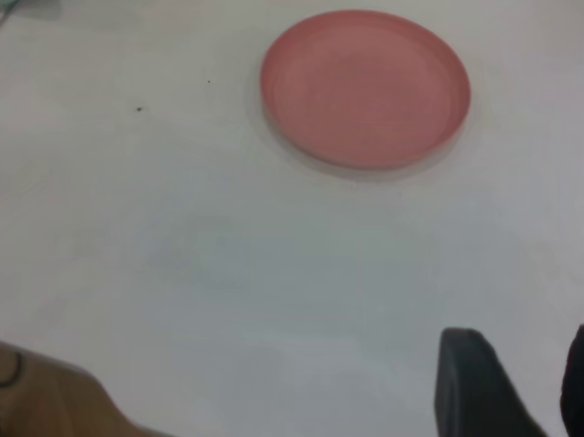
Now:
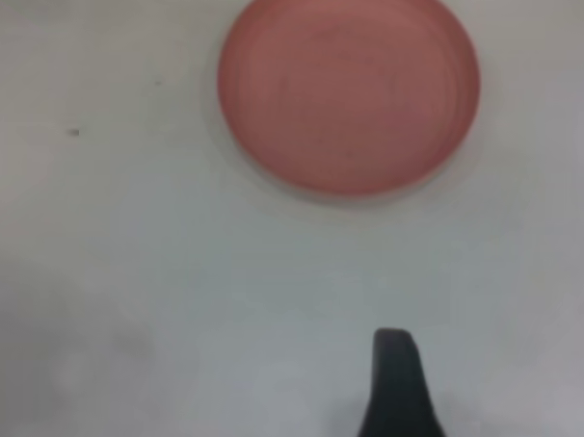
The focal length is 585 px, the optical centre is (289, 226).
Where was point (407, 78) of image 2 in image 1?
[413, 96]
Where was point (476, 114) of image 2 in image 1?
[469, 123]
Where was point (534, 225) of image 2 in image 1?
[516, 209]
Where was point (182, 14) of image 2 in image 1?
[235, 40]
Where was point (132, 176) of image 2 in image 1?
[184, 146]
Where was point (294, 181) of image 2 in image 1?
[318, 159]
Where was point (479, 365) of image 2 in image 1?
[468, 309]
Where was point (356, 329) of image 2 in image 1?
[363, 273]
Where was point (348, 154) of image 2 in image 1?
[363, 144]
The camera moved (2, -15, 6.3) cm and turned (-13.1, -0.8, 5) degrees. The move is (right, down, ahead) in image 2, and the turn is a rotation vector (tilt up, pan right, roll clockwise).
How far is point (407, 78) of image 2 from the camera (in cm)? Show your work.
Same point in image 1: (413, 96)
Lens distortion: small
Without the rotation = (413, 96) rotated by (13.1, 0.8, -5) degrees = (413, -67)
Disparity in y = -67 - 78 = -145 px
Pixels from centre = -67 - 226 = -293 px
Depth = (focal length * move down - pixels from centre * move ahead) / disparity = (585 * (-15) - (-293) * 6.3) / (-145) = (-8775 - (-1845.9)) / (-145) = -6929.1 / (-145) = 47.8 cm
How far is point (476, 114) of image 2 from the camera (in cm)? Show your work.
Same point in image 1: (469, 123)
Lens distortion: small
Without the rotation = (469, 123) rotated by (13.1, 0.8, -5) degrees = (475, -42)
Disparity in y = -42 - 114 = -156 px
Pixels from centre = -42 - 226 = -268 px
Depth = (focal length * move down - pixels from centre * move ahead) / disparity = (585 * (-15) - (-268) * 6.3) / (-156) = (-8775 - (-1688.4)) / (-156) = -7086.6 / (-156) = 45.4 cm
